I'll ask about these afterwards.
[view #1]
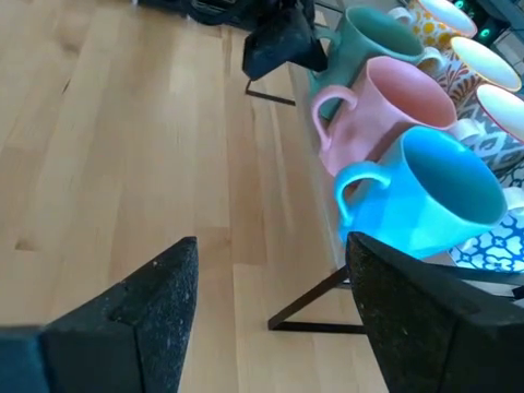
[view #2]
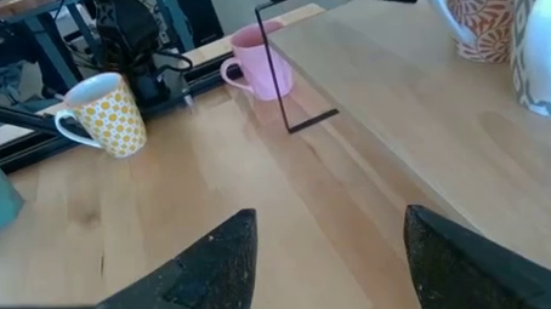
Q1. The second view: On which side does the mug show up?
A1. left

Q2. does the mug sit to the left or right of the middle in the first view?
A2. right

